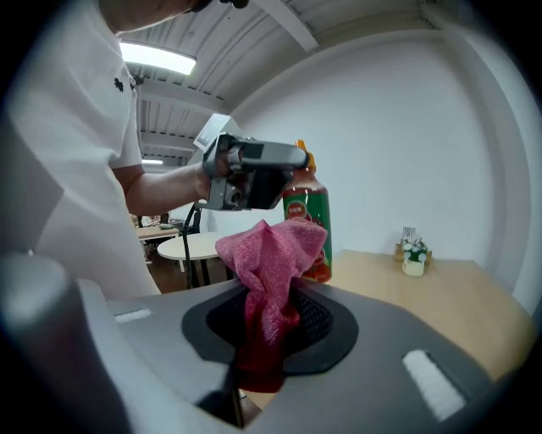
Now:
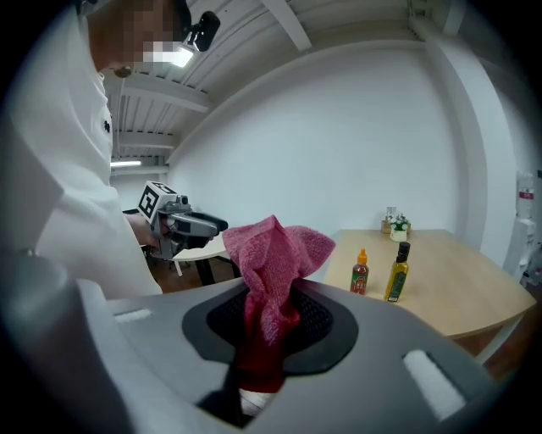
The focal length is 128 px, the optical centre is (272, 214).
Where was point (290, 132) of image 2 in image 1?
[296, 135]
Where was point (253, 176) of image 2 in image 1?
hidden
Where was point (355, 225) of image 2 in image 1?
[362, 247]
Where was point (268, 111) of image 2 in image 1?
[275, 114]
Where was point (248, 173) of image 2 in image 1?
hidden
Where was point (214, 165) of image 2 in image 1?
hidden
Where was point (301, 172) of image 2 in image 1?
hidden
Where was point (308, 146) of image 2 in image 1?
[313, 150]
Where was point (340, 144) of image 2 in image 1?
[348, 147]
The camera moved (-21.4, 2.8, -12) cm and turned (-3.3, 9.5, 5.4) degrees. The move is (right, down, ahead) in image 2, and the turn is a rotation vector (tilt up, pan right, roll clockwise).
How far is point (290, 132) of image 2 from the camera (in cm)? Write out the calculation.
Same point in image 1: (296, 135)
Lens distortion: too large to triangulate
Estimated depth ~ 115.8 cm
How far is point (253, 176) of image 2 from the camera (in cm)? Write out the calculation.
Same point in image 1: hidden, so can't triangulate
Estimated depth ~ 150.3 cm
